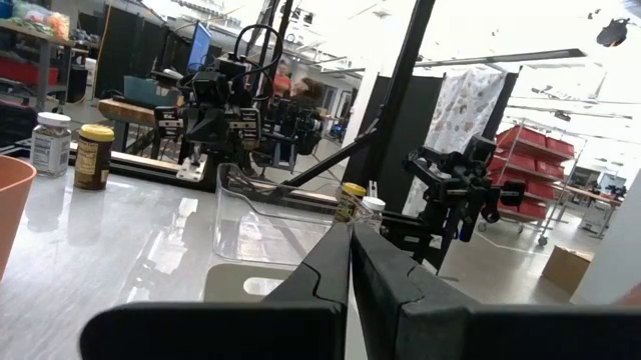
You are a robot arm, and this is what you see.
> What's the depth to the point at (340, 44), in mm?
4674 millimeters.
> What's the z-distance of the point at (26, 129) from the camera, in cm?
The camera is 279.7 centimeters from the point at (26, 129).
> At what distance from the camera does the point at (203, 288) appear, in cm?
The camera is 39.4 centimeters from the point at (203, 288).
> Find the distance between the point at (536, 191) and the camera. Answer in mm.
Roughly 3994 millimeters.
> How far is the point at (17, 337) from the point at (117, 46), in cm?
It comes to 552.3 centimeters.
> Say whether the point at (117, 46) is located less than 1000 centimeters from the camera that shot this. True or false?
true
